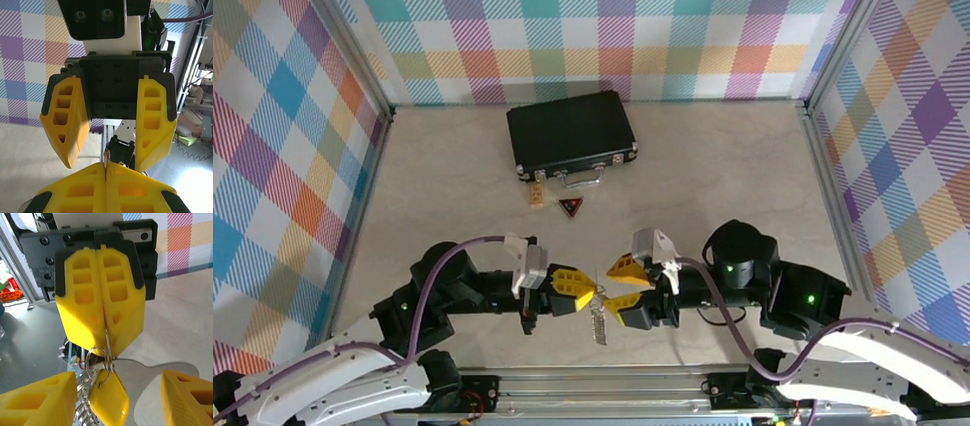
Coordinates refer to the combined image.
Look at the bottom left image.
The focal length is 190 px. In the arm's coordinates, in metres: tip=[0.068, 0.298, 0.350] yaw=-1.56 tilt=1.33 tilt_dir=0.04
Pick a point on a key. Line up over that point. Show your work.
Key: pixel (109, 397)
Where the gripper would land: (121, 393)
Offset right in the image: about -0.007 m
Offset up in the image: about -0.003 m
Image right, in the arm's axes = (cos(yaw), sin(yaw)) = (cos(-1.56), sin(-1.56)) = (0.011, -1.000)
Image up, in the arm's axes = (-sin(yaw), cos(yaw)) = (1.000, 0.011)
Move = offset right * image right + offset up * image up = -0.007 * (0.011, -1.000) + (-0.003) * (1.000, 0.011) = (-0.003, 0.007) m
Goal = tip + move = (0.068, 0.298) + (-0.003, 0.007) = (0.065, 0.305) m
Distance to move = sqrt((-0.003)^2 + 0.007^2) = 0.008 m
Lined up before the move (within 0.02 m)? 0.008 < 0.02, so yes
